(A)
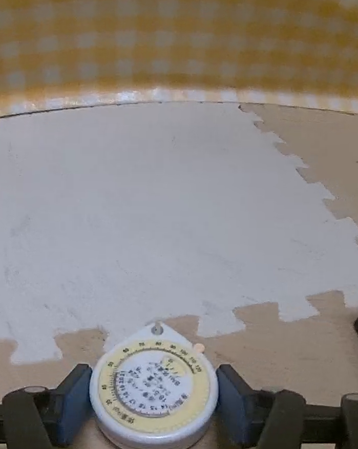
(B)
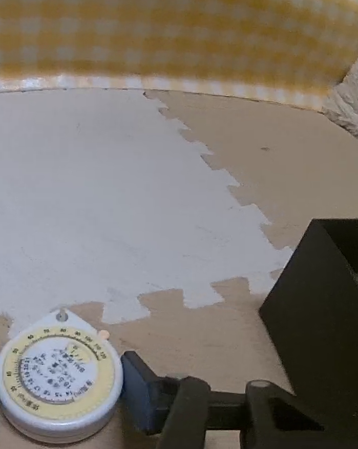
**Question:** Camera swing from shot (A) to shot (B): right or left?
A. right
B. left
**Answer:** A

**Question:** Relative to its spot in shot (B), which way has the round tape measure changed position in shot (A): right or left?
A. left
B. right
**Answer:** B

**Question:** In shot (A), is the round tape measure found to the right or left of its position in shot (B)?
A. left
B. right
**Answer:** B

